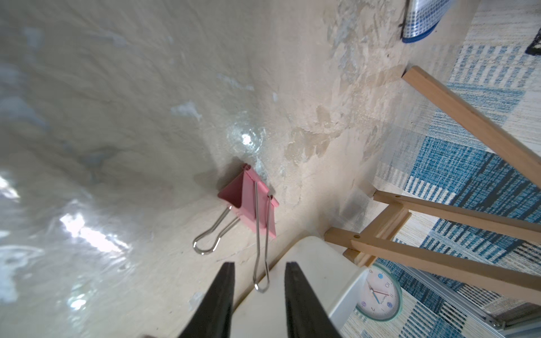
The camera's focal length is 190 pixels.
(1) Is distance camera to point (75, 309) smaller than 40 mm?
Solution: no
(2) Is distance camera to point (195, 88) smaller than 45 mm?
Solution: no
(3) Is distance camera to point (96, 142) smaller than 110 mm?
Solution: yes
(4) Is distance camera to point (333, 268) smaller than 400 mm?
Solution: yes
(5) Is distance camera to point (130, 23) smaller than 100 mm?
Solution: yes
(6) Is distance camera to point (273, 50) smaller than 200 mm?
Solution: yes
